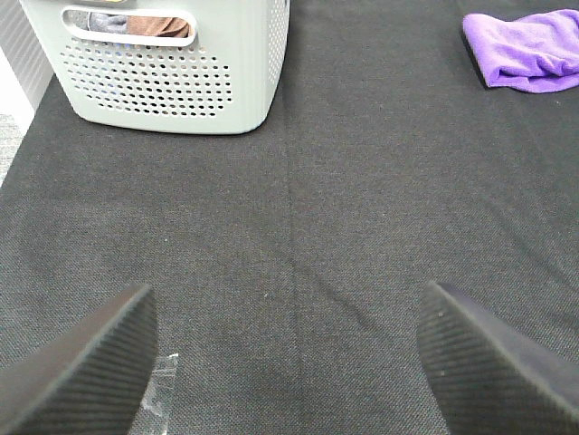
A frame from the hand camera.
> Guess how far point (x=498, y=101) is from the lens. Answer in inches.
22.5 in.
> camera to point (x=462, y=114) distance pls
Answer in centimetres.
55.3 cm.
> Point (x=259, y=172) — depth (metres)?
0.481 m.
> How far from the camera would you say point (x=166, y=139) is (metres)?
0.509 m.
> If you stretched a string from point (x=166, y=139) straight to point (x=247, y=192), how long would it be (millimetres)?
123 mm.
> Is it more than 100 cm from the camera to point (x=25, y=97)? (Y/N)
N.
